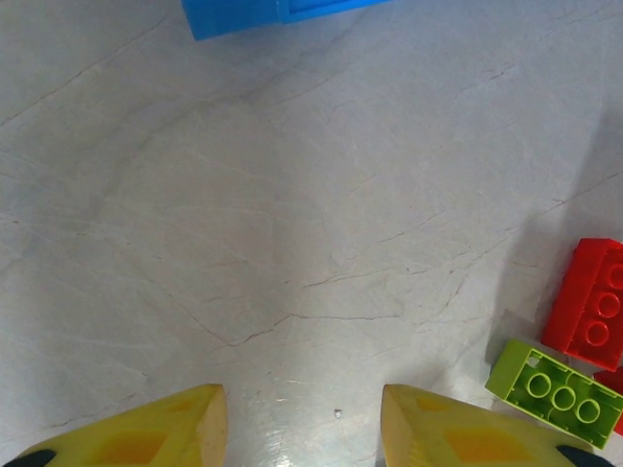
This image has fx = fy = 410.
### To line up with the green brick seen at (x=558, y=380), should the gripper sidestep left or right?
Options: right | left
right

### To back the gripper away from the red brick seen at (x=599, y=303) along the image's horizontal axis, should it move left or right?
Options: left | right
left

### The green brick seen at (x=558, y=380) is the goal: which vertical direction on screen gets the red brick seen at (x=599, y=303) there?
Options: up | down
down

